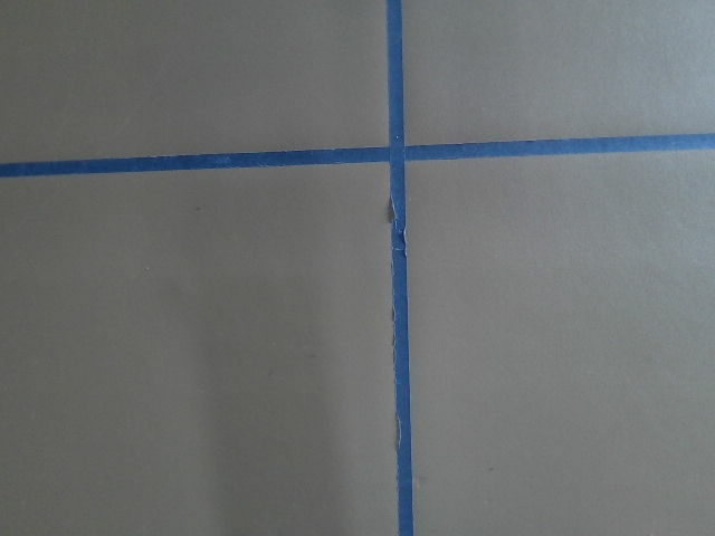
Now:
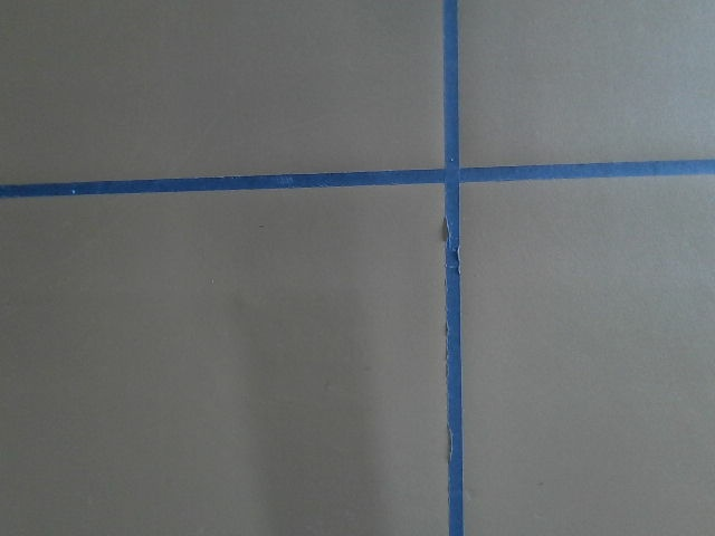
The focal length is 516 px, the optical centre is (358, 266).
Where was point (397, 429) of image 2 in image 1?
[344, 418]
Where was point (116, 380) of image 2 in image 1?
[48, 374]
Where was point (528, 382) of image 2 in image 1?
[477, 366]
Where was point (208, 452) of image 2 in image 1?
[147, 447]
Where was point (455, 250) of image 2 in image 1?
[401, 232]
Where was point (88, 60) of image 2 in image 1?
[7, 32]
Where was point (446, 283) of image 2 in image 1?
[392, 266]
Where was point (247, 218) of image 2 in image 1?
[182, 200]
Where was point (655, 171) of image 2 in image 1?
[604, 148]
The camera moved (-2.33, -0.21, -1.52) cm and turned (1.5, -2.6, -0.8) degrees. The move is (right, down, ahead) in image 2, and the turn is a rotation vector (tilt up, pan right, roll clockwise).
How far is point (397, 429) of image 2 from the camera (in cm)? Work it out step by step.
Same point in image 1: (344, 418)
Lens distortion: small
Corrected for the turn = (344, 418) rotated by (-1.5, 2.6, 0.8) degrees = (365, 433)
Parallax in x = 365 - 397 = -32 px
Pixels from centre = 365 - 358 = 7 px
Depth = (focal length * move right - pixels from centre * move ahead) / parallax = (516 * (-2.33) - 7 * (-1.52)) / (-32) = (-1202.28 - (-10.64)) / (-32) = -1191.64 / (-32) = 37.2 cm
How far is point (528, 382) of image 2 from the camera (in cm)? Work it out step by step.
Same point in image 1: (477, 366)
Lens distortion: small
Corrected for the turn = (477, 366) rotated by (-1.5, 2.6, 0.8) degrees = (501, 383)
Parallax in x = 501 - 528 = -27 px
Pixels from centre = 501 - 358 = 143 px
Depth = (focal length * move right - pixels from centre * move ahead) / parallax = (516 * (-2.33) - 143 * (-1.52)) / (-27) = (-1202.28 - (-217.36)) / (-27) = -984.92 / (-27) = 36.5 cm
